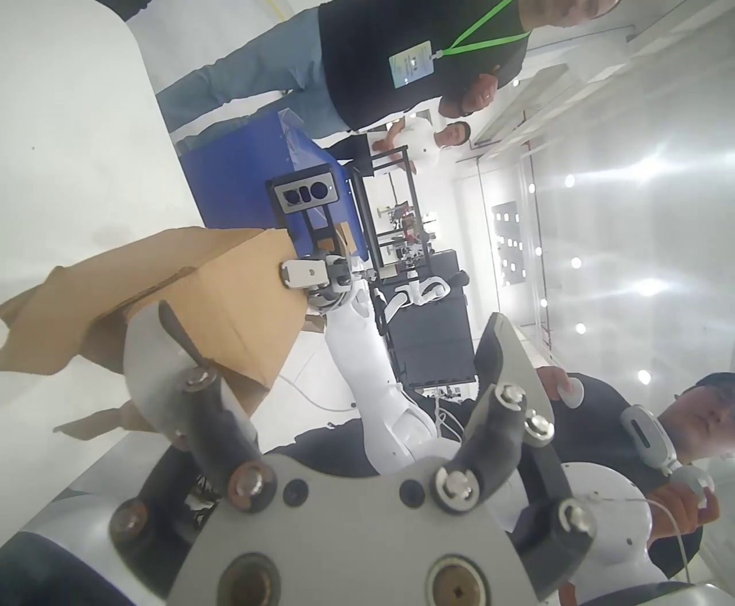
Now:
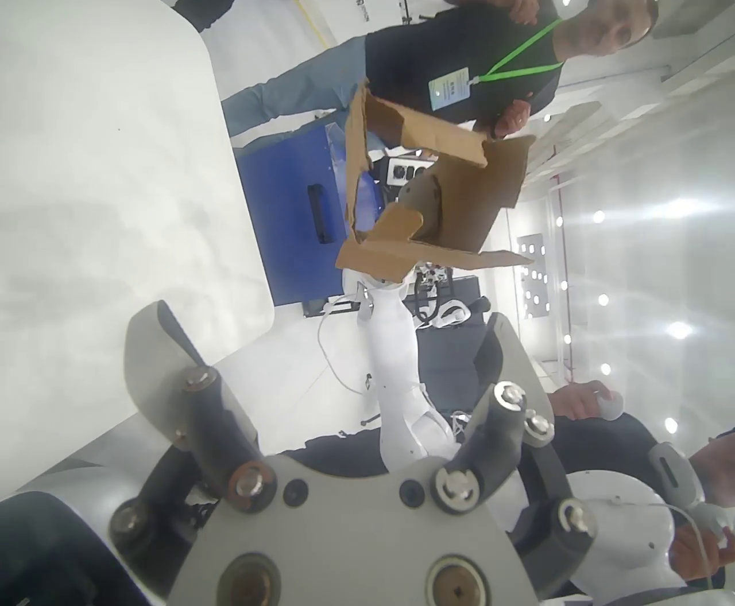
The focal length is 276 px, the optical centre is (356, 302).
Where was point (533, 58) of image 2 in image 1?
[498, 28]
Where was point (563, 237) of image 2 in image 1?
[536, 203]
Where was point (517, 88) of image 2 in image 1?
[483, 60]
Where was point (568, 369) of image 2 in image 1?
[546, 331]
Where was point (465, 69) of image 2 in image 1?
[427, 42]
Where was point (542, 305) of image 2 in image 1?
[519, 271]
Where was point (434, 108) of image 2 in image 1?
[396, 85]
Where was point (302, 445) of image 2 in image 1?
[294, 435]
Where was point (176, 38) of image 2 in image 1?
[97, 34]
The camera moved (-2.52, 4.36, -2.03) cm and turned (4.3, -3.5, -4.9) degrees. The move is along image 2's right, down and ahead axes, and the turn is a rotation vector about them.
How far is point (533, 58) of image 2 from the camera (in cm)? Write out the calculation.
Match in image 1: (498, 28)
Lens distortion: too large to triangulate
Depth by eye: about 81.3 cm
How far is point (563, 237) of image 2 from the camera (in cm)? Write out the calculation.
Match in image 1: (536, 203)
Lens distortion: small
Corrected for the turn = (536, 203) rotated by (-4.3, 3.5, 4.9) degrees = (564, 239)
Disparity in y = 239 - 237 = 2 px, too small to triangulate
Depth by eye: about 610.6 cm
